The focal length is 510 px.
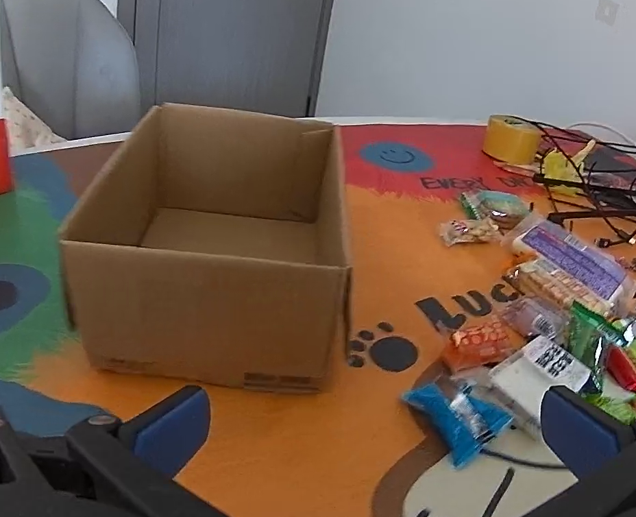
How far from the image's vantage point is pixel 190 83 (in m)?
1.94

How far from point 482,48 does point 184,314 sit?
47.99 inches

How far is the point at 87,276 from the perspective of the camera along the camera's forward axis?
0.800 ft

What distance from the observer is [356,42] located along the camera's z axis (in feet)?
5.95

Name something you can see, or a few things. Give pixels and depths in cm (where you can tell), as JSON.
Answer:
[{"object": "blue packet", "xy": [453, 416], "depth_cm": 27.1}, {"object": "table", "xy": [273, 447], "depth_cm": 27.0}, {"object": "cardboard box", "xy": [206, 256]}]

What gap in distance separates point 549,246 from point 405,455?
0.854 feet

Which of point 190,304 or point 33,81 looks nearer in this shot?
point 190,304

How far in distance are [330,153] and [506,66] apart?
0.96 m

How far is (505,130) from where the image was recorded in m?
0.65

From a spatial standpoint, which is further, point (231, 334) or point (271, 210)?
point (271, 210)

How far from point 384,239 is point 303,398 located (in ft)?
0.65

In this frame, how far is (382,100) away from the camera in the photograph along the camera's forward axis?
1.70 m

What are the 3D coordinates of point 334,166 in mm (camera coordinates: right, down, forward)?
(11, -64, 353)

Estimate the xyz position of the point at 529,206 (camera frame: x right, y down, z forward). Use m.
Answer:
(0.228, -0.057, 0.518)

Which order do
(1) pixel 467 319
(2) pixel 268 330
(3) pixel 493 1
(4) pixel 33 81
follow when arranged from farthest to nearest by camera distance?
1. (3) pixel 493 1
2. (4) pixel 33 81
3. (1) pixel 467 319
4. (2) pixel 268 330

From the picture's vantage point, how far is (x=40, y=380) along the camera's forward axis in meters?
0.28

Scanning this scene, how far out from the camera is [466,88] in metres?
1.29

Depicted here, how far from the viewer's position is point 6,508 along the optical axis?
59mm
